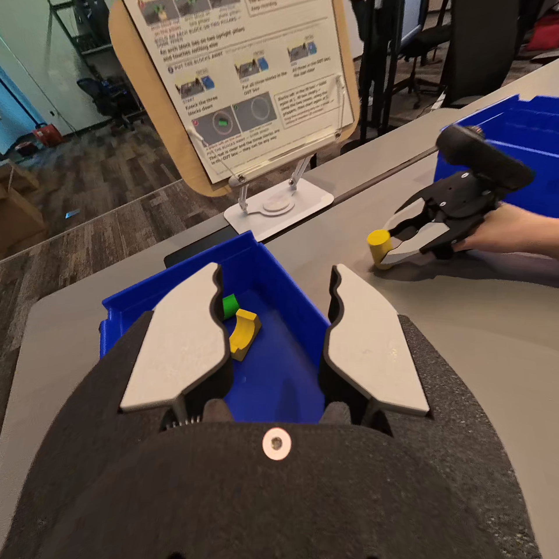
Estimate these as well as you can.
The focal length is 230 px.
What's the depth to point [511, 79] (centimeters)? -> 255
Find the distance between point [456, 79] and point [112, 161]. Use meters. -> 4.17
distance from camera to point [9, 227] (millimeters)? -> 2257
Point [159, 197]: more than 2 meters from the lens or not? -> Yes.
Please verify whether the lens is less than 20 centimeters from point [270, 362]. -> No.
